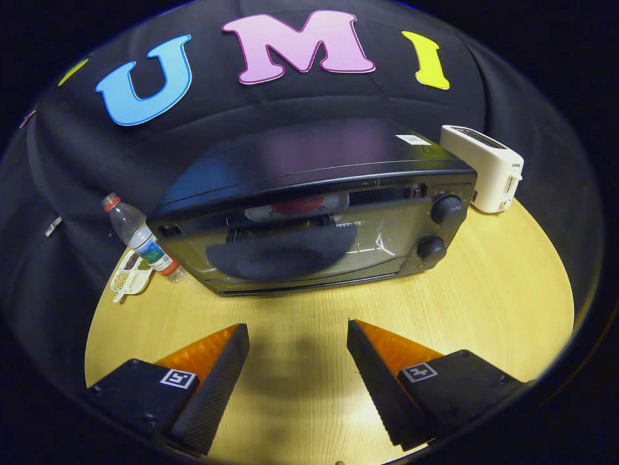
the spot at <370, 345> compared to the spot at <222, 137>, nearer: The spot at <370, 345>.
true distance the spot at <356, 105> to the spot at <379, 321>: 619 millimeters.
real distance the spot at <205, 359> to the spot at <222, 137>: 627 millimeters.
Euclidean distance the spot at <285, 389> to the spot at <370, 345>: 160 millimeters.
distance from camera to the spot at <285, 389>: 170 millimeters.
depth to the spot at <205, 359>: 82 millimeters.
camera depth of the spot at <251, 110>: 472 millimeters.
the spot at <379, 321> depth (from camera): 224 millimeters.
